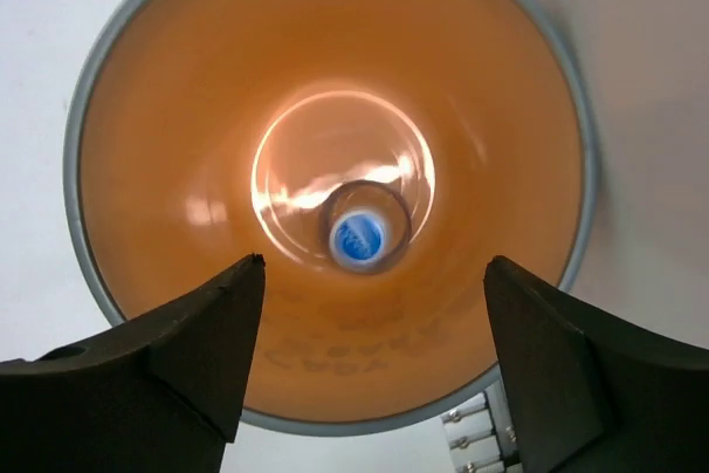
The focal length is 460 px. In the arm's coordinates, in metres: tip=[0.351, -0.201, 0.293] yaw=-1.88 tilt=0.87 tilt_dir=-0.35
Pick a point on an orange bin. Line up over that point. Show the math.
Orange bin: at (88, 145)
Where the gripper would land: (359, 225)
Error right in the image ≈ -0.124 m
Error up in the image ≈ 0.046 m
Image right, in the arm's axes = (cos(yaw), sin(yaw)) = (cos(-1.88), sin(-1.88)) = (-0.304, -0.953)
Image up, in the arm's axes = (-sin(yaw), cos(yaw)) = (0.953, -0.304)
Move = error right * image right + error up * image up = -0.124 * (-0.304, -0.953) + 0.046 * (0.953, -0.304) = (0.082, 0.104) m
New position = tip + move = (0.351, -0.201) + (0.082, 0.104) = (0.433, -0.097) m
Distance to move = sqrt(0.082^2 + 0.104^2) = 0.132 m
Lined up before the move (within 0.02 m)? 0.132 >= 0.02, so no
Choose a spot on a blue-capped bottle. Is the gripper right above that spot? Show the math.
Blue-capped bottle: at (358, 237)
Where the gripper would land: (359, 225)
Error right in the image ≈ -0.001 m
Error up in the image ≈ -0.012 m
Image right, in the arm's axes = (cos(yaw), sin(yaw)) = (cos(-1.88), sin(-1.88)) = (-0.304, -0.953)
Image up, in the arm's axes = (-sin(yaw), cos(yaw)) = (0.953, -0.304)
Move = error right * image right + error up * image up = -0.001 * (-0.304, -0.953) + (-0.012) * (0.953, -0.304) = (-0.011, 0.005) m
New position = tip + move = (0.351, -0.201) + (-0.011, 0.005) = (0.340, -0.196) m
Distance to move = sqrt((-0.011)^2 + 0.005^2) = 0.012 m
Lined up (within 0.02 m)? 0.012 < 0.02, so yes
